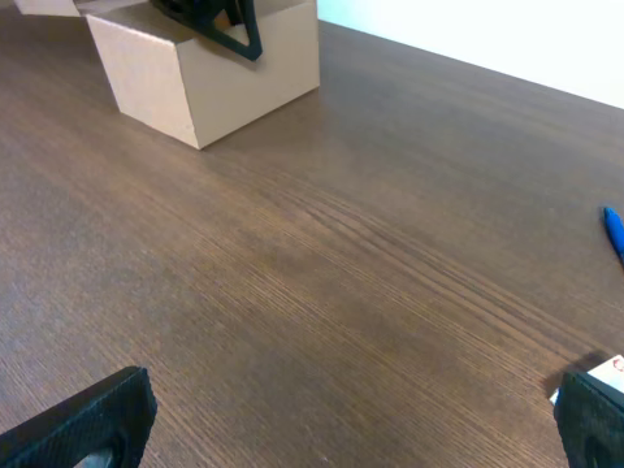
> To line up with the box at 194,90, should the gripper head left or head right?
Left
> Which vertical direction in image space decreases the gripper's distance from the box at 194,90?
Up
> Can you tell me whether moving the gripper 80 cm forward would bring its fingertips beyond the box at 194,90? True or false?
True
